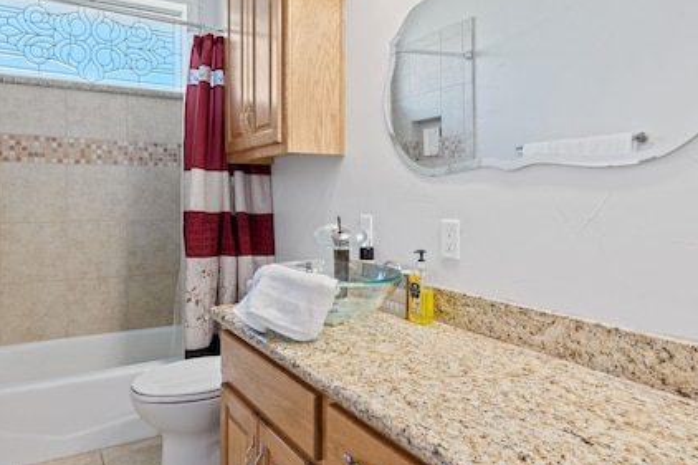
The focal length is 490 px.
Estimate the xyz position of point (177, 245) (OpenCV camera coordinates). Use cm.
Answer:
(-111, 9, 305)

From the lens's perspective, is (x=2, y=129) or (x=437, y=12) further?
(x=2, y=129)

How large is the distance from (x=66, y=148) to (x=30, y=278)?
2.55ft

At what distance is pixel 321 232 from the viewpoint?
5.68ft

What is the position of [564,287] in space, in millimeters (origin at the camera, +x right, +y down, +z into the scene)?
(491, 130, 1206)

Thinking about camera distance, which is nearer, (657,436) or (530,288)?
(657,436)

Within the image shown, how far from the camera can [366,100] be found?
1834mm

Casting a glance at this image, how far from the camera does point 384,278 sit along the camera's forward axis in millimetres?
1460

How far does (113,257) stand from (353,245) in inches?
69.4

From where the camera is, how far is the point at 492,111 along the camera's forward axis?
139 centimetres

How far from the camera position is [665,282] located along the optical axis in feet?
3.40

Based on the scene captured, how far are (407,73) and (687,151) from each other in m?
0.86

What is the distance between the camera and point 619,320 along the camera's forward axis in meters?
1.10

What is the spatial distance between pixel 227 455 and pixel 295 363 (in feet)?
2.09

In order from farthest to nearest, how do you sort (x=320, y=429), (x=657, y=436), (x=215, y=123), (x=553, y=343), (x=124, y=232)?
(x=124, y=232), (x=215, y=123), (x=553, y=343), (x=320, y=429), (x=657, y=436)

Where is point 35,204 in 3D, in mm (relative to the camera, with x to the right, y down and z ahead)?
(-1781, -161, 2592)

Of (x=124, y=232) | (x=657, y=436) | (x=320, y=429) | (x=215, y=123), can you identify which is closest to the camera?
(x=657, y=436)

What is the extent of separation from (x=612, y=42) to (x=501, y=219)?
1.48 ft

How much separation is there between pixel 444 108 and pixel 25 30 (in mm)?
2457

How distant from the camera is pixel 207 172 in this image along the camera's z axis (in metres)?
2.33

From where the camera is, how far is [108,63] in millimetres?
2838

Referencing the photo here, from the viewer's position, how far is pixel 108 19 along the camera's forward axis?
283cm

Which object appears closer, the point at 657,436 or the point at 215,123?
the point at 657,436
